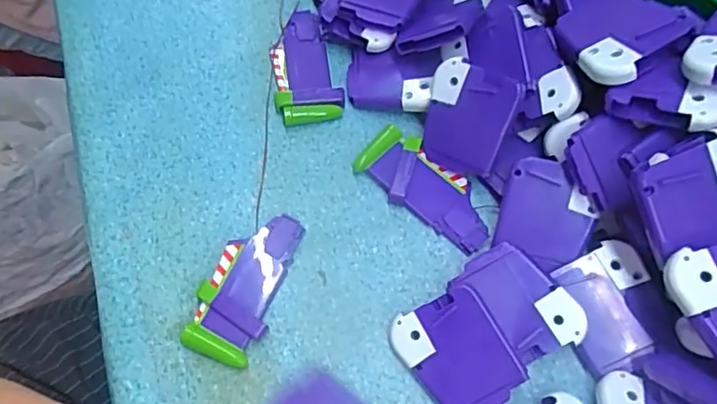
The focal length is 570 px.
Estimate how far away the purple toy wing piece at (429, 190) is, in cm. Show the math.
Endpoints: (370, 142), (488, 239)
Physical size ≈ 9.2 cm
Size in pixels = √((488 - 370)² + (239 - 142)²) = 153 px
Depth = focal length × physical size / size in pixels = 570 × 9.2 / 153 = 34.3 cm
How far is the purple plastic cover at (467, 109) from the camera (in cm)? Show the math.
Endpoints: (485, 69), (445, 169)
Physical size ≈ 6.3 cm
Size in pixels = √((485 - 445)² + (169 - 69)²) = 108 px
Depth = focal length × physical size / size in pixels = 570 × 6.3 / 108 = 33.2 cm
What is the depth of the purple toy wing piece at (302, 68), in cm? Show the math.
Endpoints: (293, 13), (331, 121)
Physical size ≈ 7.8 cm
Size in pixels = √((331 - 293)² + (121 - 13)²) = 114 px
Depth = focal length × physical size / size in pixels = 570 × 7.8 / 114 = 39.0 cm
